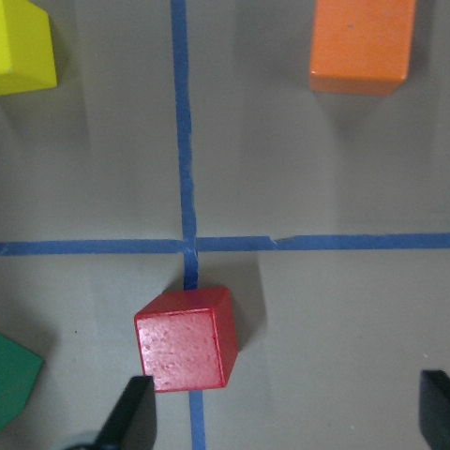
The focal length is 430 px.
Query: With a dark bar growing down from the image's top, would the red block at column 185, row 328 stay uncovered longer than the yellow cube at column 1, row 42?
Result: yes
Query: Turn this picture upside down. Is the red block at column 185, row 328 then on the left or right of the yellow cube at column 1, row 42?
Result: left
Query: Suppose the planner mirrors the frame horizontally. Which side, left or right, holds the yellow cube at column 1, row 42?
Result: right
